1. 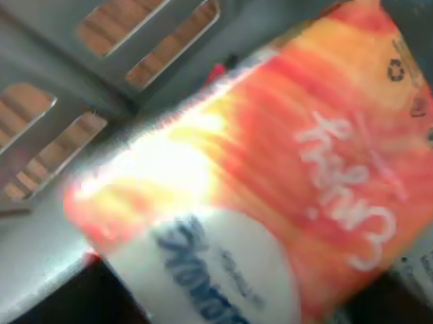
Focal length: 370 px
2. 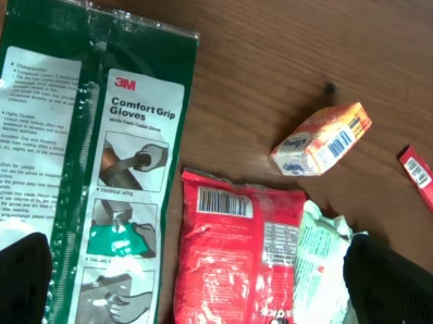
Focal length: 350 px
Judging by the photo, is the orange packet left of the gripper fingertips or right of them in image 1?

right

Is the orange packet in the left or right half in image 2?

right

